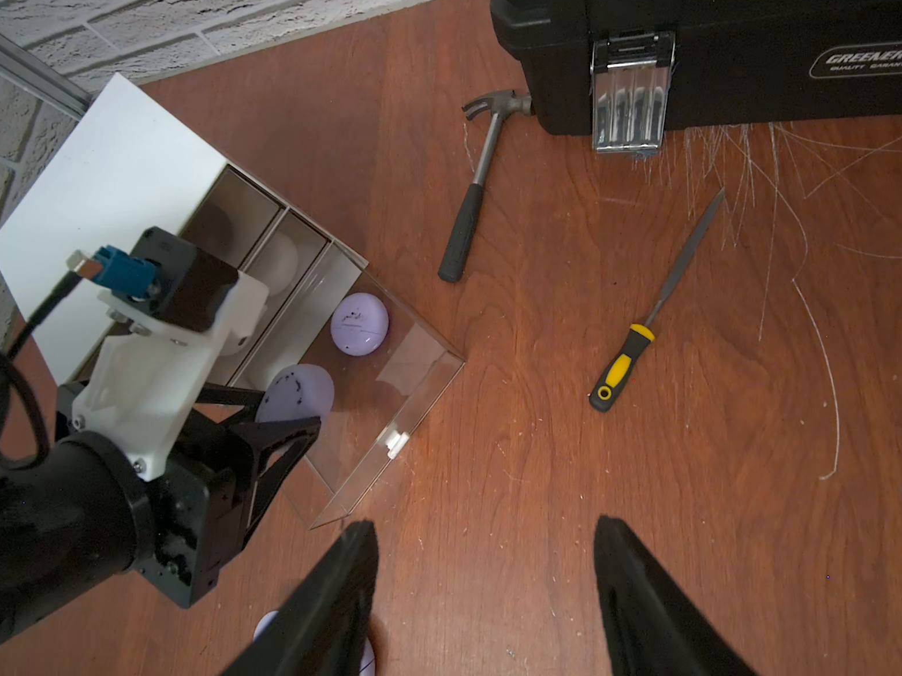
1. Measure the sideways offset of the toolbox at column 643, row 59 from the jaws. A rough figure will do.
Right: 9 centimeters
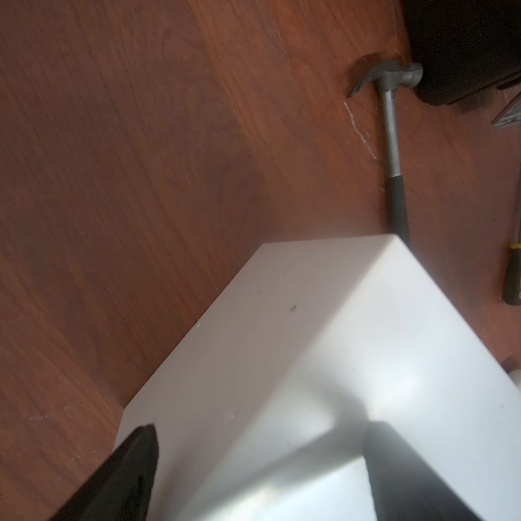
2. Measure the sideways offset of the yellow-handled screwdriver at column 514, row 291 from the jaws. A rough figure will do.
Right: 27 centimeters
